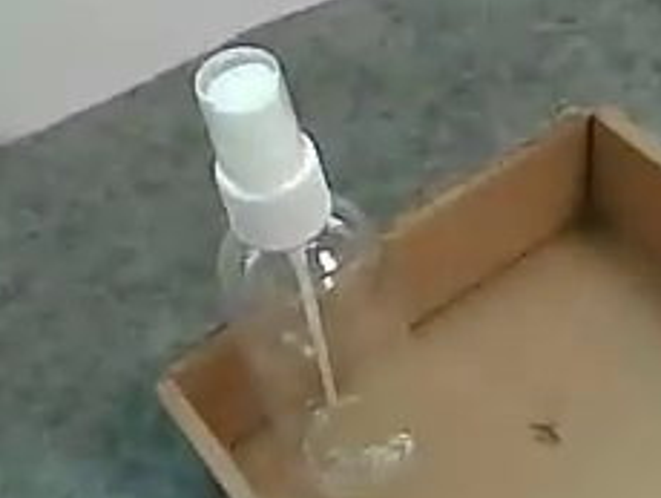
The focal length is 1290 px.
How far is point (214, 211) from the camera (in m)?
0.432
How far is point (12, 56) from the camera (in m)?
0.443
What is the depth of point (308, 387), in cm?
32.4
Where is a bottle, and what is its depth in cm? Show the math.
Position in the image: (311, 303)
Edge pixels: (225, 292), (381, 243)
Size in pixels = √((381 - 225)² + (292 - 243)²) = 164 px
Physical size ≈ 3.8 cm
Depth = focal length × physical size / size in pixels = 1290 × 3.8 / 164 = 29.9 cm
